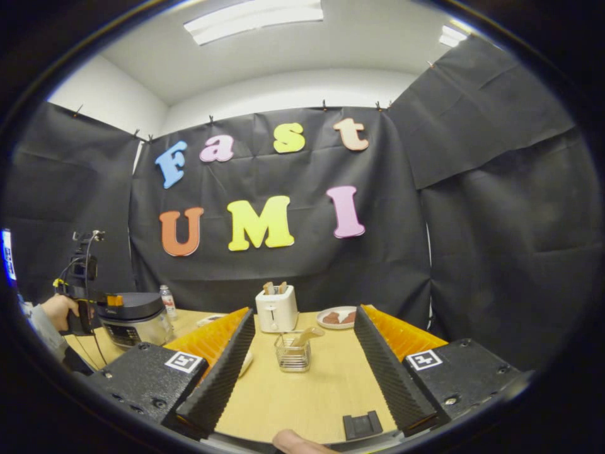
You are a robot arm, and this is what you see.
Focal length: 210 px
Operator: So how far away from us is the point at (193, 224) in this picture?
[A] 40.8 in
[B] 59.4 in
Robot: [A]
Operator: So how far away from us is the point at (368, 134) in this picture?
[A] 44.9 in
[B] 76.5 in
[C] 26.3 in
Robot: [A]
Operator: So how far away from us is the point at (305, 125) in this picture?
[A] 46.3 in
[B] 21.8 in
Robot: [A]
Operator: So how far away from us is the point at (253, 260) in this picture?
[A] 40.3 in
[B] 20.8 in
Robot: [A]
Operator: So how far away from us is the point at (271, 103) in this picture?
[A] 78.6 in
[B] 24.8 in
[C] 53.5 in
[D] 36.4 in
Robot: [C]
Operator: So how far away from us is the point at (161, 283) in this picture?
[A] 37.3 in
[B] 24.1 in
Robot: [A]
